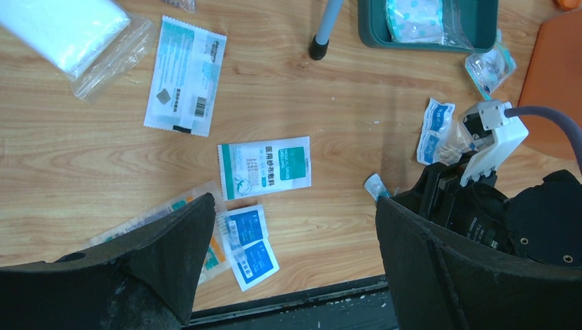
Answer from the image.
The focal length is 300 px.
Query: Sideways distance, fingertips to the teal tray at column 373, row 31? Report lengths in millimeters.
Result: 88 mm right
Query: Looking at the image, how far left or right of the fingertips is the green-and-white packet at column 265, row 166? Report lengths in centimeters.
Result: 3.2 cm left
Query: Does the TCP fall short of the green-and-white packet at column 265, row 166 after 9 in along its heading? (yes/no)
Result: no
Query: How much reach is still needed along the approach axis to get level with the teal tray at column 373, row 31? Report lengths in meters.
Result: about 0.251 m
